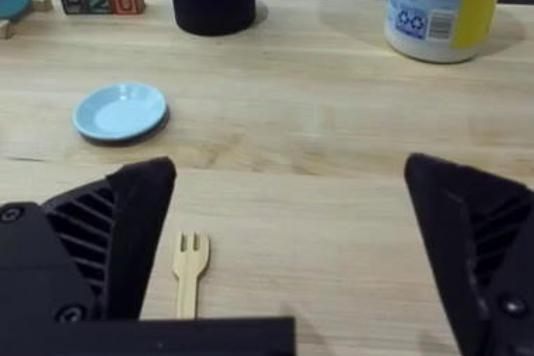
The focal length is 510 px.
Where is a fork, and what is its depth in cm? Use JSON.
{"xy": [191, 245], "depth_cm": 34.4}
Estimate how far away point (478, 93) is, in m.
0.49
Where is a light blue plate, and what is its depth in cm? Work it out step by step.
Pixel: (122, 108)
Opposite edges: (73, 121), (165, 103)
Span in the image = √((165 − 73)² + (121 − 103)²) = 94 px
Physical span ≈ 7.7 cm
Distance = focal length × physical span ÷ span in the image = 510 × 7.7 ÷ 94 = 41.8 cm
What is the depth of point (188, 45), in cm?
55.2
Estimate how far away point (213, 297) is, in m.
0.32
